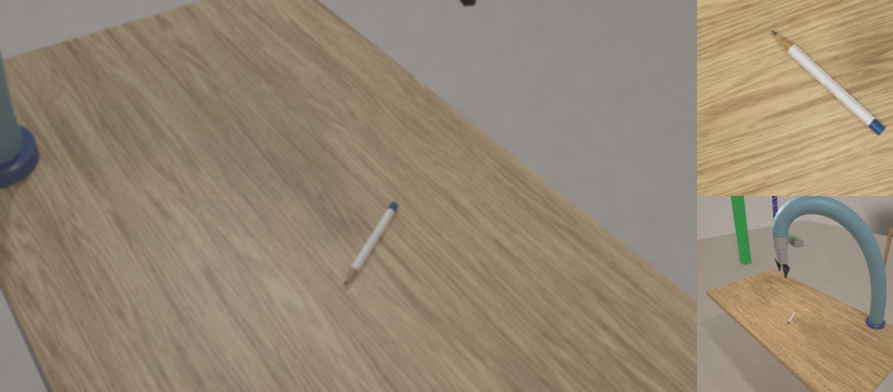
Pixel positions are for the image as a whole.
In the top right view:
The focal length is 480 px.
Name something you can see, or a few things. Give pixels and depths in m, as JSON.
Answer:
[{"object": "pencil", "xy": [831, 85], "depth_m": 0.380}]

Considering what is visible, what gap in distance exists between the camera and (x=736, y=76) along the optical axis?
0.40 metres

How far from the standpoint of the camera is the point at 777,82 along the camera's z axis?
39.6 cm

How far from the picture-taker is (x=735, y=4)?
400 millimetres

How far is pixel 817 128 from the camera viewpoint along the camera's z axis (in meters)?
0.39
